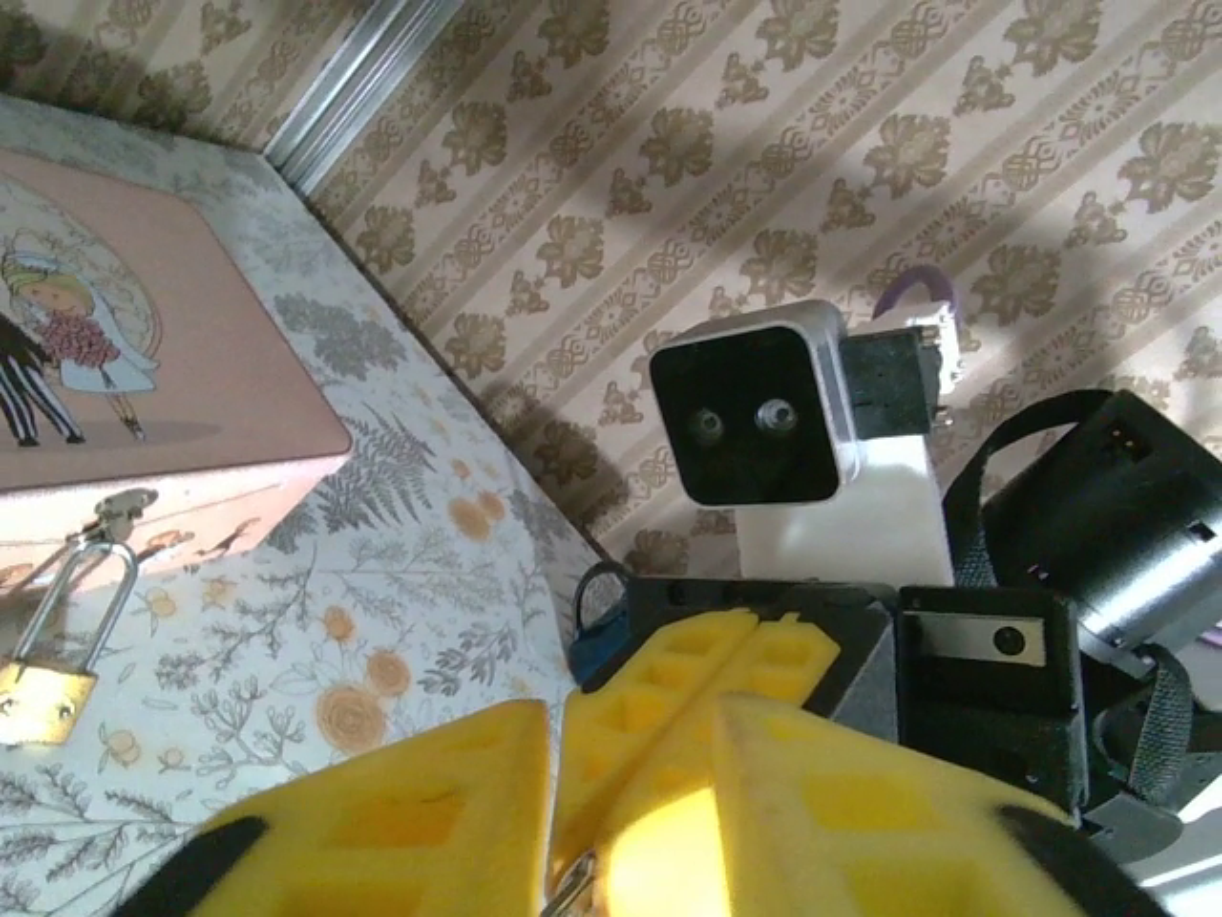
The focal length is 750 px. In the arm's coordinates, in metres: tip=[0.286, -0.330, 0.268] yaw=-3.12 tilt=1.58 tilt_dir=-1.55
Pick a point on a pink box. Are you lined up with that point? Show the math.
Pink box: at (134, 325)
Where the gripper would land, going straight down: below the image
Offset right in the image ≈ -0.141 m
Offset up in the image ≈ 0.235 m
Image right, in the arm's axes = (cos(yaw), sin(yaw)) = (cos(-3.12), sin(-3.12)) = (-1.000, -0.022)
Image up, in the arm's axes = (-sin(yaw), cos(yaw)) = (0.022, -1.000)
Move = offset right × image right + offset up × image up = -0.141 × (-1.000, -0.022) + 0.235 × (0.022, -1.000) = (0.146, -0.232) m
Target = tip + move = (0.286, -0.330) + (0.146, -0.232) = (0.432, -0.562) m
Length of the move = √(0.146² + (-0.232)²) = 0.274 m
Lined up (within 0.02 m)? 0.274 ≥ 0.02, so no
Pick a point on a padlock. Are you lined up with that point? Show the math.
Padlock: at (35, 692)
Where the gripper would land, going straight down: below the image
Offset right in the image ≈ -0.070 m
Offset up in the image ≈ 0.128 m
Image right, in the arm's axes = (cos(yaw), sin(yaw)) = (cos(-3.12), sin(-3.12)) = (-1.000, -0.022)
Image up, in the arm's axes = (-sin(yaw), cos(yaw)) = (0.022, -1.000)
Move = offset right × image right + offset up × image up = -0.070 × (-1.000, -0.022) + 0.128 × (0.022, -1.000) = (0.073, -0.126) m
Target = tip + move = (0.286, -0.330) + (0.073, -0.126) = (0.359, -0.456) m
Length of the move = √(0.073² + (-0.126)²) = 0.146 m
Lined up (within 0.02 m)? 0.146 ≥ 0.02, so no
